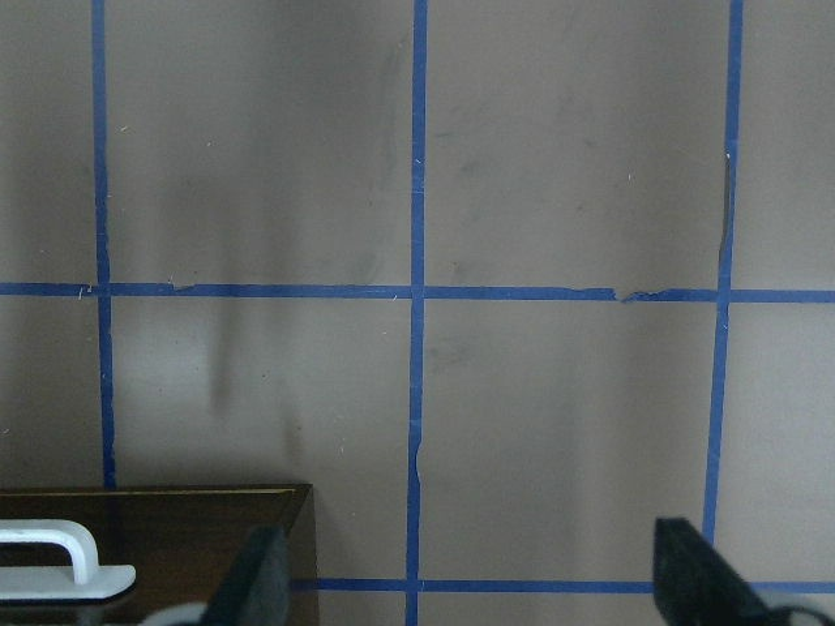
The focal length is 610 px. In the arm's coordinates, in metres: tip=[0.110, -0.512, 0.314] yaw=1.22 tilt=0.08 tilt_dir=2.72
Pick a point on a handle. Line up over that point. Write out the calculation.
Handle: pixel (71, 535)
Where the gripper would land: (437, 377)
Gap right in the image ~ -0.214 m
Gap up in the image ~ -0.068 m
Image right, in the arm's axes = (cos(yaw), sin(yaw)) = (cos(1.22), sin(1.22)) = (0.344, 0.939)
Image up, in the arm's axes = (-sin(yaw), cos(yaw)) = (-0.939, 0.344)
Move = gap right * image right + gap up * image up = -0.214 * (0.344, 0.939) + (-0.068) * (-0.939, 0.344) = (-0.010, -0.224) m
Goal = tip + move = (0.110, -0.512) + (-0.010, -0.224) = (0.100, -0.736) m
Length of the move = sqrt((-0.010)**2 + (-0.224)**2) = 0.224 m
Lined up to begin with (within 0.02 m)? 0.224 >= 0.02, so no
